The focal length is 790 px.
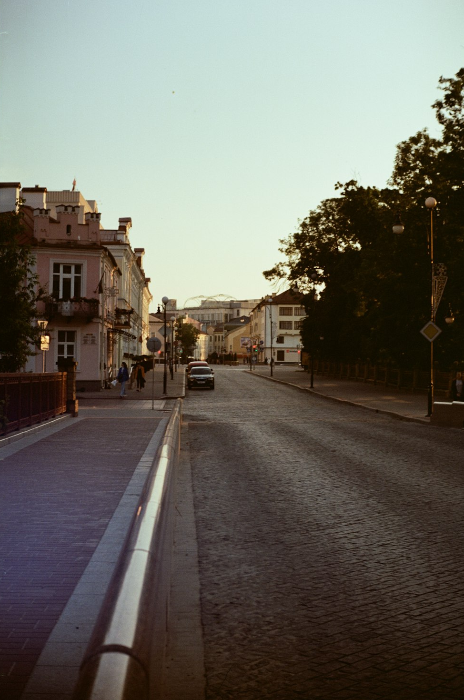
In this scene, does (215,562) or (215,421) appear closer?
(215,562)

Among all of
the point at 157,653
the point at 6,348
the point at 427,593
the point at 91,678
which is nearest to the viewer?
the point at 91,678

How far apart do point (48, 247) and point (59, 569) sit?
3885 centimetres

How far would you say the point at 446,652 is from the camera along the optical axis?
4.44 m

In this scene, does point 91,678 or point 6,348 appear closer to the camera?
point 91,678

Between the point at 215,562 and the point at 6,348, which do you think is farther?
the point at 6,348

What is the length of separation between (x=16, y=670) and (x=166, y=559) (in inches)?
39.5

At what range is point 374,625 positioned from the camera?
4.89m

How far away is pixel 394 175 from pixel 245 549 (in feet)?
127

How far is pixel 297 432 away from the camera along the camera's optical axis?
781 inches

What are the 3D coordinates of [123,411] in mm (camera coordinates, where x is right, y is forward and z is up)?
(-3710, 27167, -2121)

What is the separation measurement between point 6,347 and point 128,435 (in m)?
7.72

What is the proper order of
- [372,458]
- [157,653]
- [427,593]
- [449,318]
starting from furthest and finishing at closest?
[449,318] > [372,458] > [427,593] > [157,653]

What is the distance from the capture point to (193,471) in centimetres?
1297

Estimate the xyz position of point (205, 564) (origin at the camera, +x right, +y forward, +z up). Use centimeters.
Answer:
(-22, 662, -179)

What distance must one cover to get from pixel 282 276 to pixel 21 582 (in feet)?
193

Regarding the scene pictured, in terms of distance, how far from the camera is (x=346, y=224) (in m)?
56.9

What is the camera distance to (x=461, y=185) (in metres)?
33.3

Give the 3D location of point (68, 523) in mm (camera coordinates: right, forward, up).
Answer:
(-1591, 7716, -1686)

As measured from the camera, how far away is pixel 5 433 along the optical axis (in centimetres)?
1583

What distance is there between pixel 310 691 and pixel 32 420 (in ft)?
50.9

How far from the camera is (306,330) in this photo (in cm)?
6705

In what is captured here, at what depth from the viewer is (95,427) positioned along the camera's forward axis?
1988 centimetres
